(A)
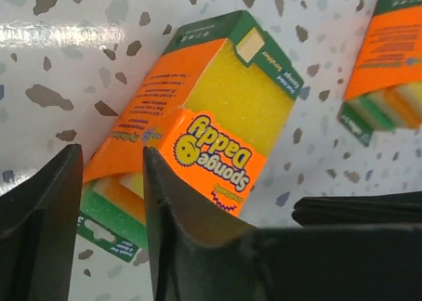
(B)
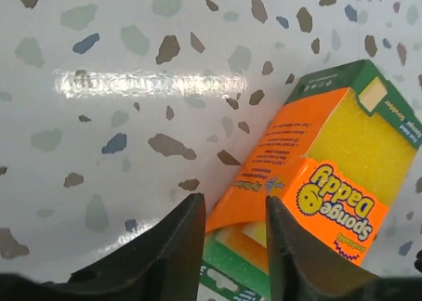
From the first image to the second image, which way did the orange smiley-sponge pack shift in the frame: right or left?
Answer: right
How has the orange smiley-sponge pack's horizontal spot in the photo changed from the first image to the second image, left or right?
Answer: right
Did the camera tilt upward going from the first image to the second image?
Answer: yes
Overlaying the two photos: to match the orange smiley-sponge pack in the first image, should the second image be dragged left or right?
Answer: left
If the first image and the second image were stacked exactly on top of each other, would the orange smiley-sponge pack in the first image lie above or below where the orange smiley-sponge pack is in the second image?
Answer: above
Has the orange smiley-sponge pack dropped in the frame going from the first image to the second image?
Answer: yes
